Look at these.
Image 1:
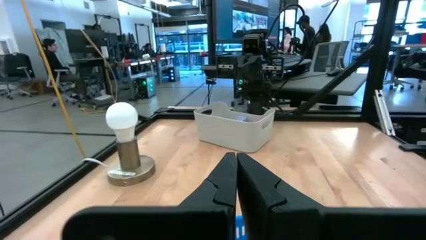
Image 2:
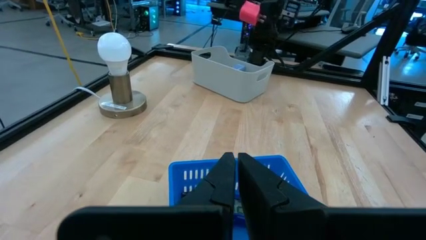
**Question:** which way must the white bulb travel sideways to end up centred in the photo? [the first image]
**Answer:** right

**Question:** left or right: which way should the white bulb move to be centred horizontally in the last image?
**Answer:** right

